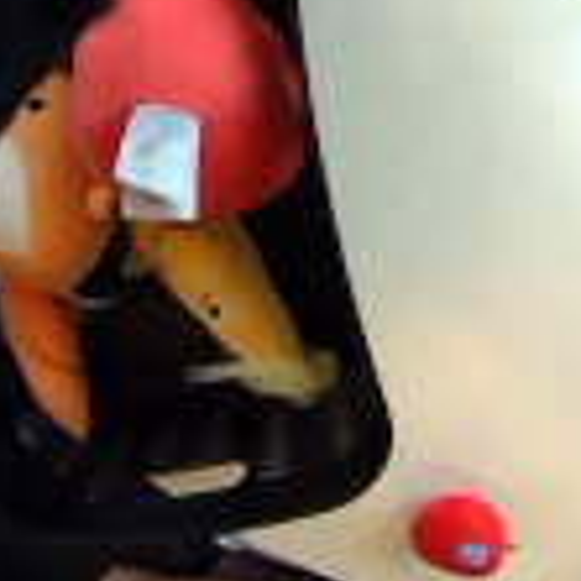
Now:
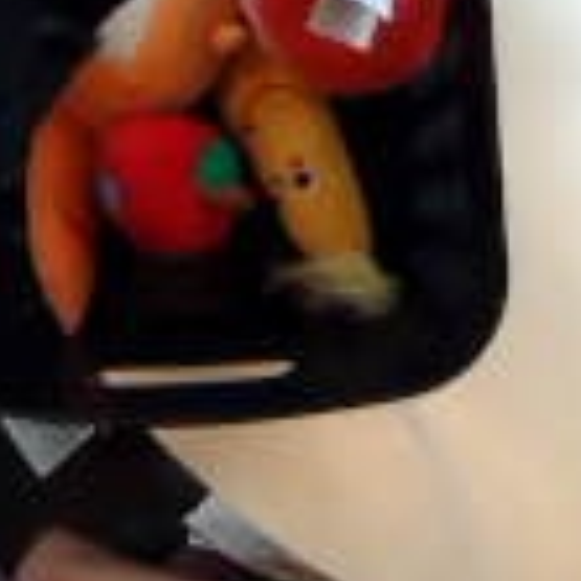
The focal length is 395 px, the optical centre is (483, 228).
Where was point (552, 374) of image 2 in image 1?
[511, 398]
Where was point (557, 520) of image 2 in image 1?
[536, 513]
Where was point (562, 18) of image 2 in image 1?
[483, 24]
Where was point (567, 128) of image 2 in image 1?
[500, 155]
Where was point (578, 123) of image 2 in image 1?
[512, 146]
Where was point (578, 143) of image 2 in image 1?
[514, 169]
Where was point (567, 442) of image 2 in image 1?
[536, 451]
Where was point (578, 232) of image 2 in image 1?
[523, 263]
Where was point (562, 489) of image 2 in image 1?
[537, 489]
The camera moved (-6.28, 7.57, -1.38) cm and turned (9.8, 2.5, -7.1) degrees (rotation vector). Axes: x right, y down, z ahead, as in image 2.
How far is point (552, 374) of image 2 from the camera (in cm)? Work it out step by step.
Same point in image 1: (511, 398)
Lens distortion: too large to triangulate
Depth by eye: about 28.8 cm
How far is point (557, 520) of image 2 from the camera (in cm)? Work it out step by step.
Same point in image 1: (536, 513)
Lens distortion: too large to triangulate
Depth by eye: about 28.4 cm
